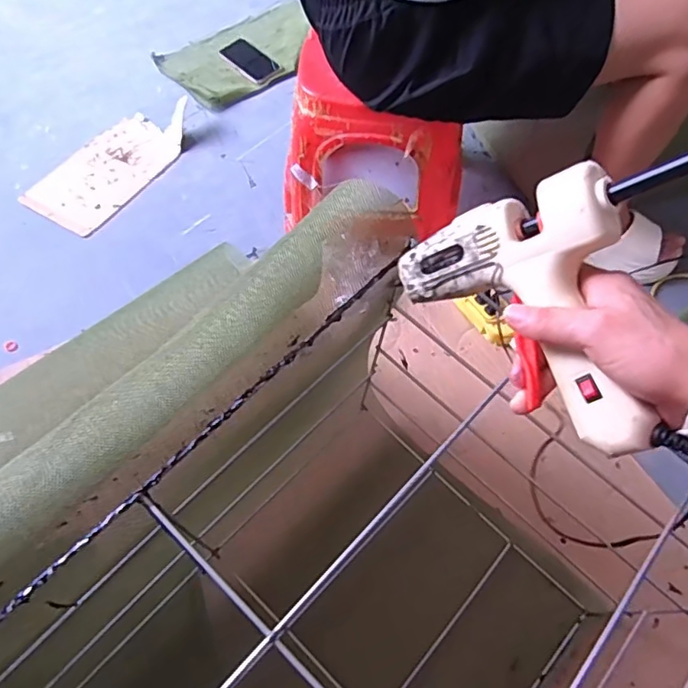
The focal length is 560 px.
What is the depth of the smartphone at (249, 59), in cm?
134.4
